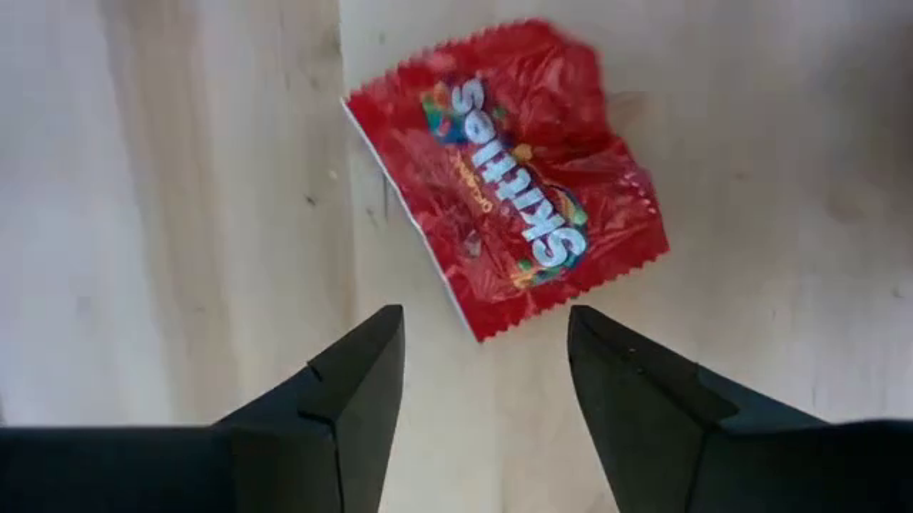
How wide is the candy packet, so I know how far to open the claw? 6.2 cm
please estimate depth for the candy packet 12.9 cm
